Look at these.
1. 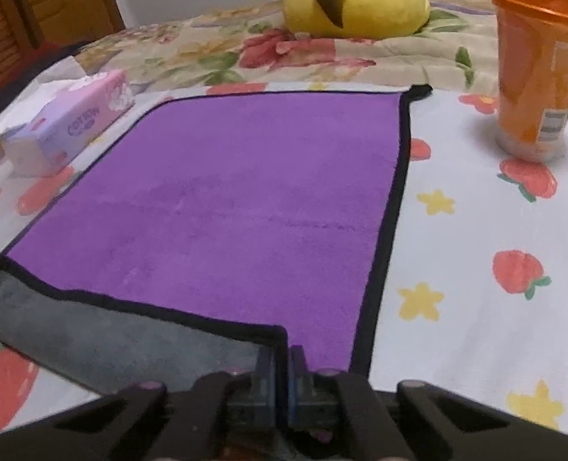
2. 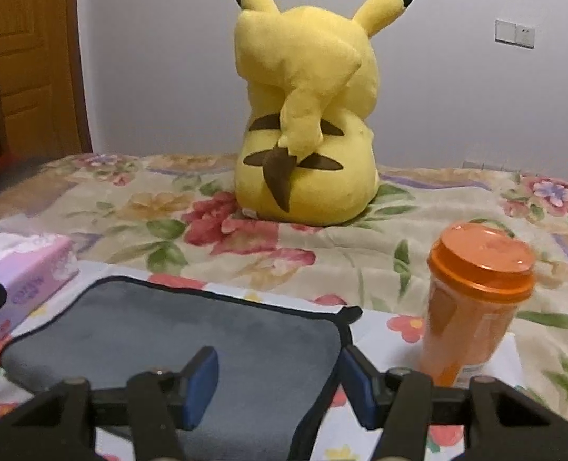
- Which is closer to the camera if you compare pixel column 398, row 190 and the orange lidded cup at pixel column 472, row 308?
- The orange lidded cup at pixel column 472, row 308.
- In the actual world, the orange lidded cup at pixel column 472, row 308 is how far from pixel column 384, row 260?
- 29.6 centimeters.
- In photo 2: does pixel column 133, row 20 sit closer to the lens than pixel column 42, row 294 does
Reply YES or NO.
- NO.
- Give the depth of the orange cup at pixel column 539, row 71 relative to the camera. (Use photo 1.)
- 21.1 centimeters.
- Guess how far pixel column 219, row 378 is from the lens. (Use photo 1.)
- 9.2 centimeters.
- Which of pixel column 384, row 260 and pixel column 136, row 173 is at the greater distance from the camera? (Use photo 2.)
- Pixel column 136, row 173.
